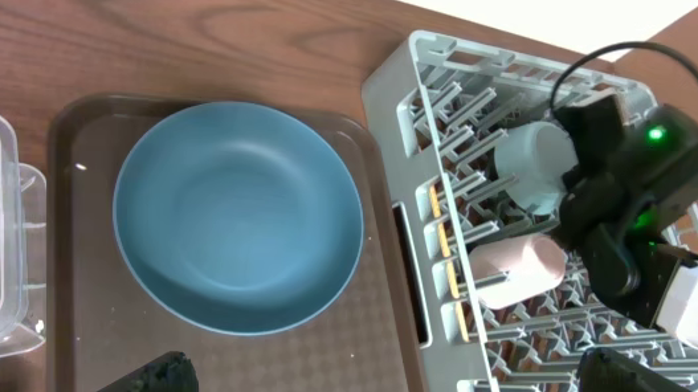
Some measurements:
Based on the image, is the dark blue bowl at 239,217 less than 0.1 metres across? -> Nope
If someone slid the brown tray at 311,391 over to the dark blue bowl at 239,217, would it travel up or down in the frame? -> Up
Tell me which way the dark blue bowl at 239,217 should move sideways to be centred in the frame. -> Right
